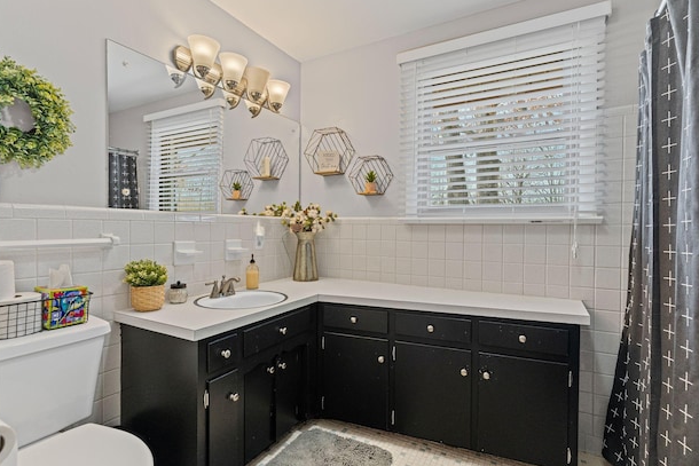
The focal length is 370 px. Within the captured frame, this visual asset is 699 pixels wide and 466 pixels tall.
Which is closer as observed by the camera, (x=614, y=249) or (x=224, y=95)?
(x=614, y=249)

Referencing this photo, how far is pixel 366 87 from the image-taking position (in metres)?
2.75

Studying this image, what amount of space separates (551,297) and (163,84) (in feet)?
7.98

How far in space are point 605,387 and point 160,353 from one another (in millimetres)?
2235

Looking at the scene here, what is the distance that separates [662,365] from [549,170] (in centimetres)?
116

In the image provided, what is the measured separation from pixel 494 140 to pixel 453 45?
0.66 m

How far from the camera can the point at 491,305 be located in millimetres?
1874

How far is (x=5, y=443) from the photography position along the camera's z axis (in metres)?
0.42

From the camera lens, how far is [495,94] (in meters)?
2.26

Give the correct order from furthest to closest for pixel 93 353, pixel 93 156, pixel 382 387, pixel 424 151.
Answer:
pixel 424 151
pixel 382 387
pixel 93 156
pixel 93 353

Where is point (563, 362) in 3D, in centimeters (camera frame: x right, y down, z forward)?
(98, 60, 170)

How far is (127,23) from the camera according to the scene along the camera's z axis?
72.3 inches

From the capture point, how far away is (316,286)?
7.89 feet

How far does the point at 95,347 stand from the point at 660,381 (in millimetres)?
2121

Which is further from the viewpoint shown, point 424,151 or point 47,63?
point 424,151

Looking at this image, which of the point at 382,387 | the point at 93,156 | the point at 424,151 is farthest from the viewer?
the point at 424,151

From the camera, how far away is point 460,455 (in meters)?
1.94

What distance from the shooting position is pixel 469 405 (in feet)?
6.08

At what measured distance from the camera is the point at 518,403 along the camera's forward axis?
1767 mm

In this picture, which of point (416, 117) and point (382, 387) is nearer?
point (382, 387)

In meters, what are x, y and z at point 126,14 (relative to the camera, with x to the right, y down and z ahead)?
(-1.09, -1.07, 1.83)

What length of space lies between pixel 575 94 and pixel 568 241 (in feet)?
2.68

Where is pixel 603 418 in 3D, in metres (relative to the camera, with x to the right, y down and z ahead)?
(1.37, 1.00, 1.99)
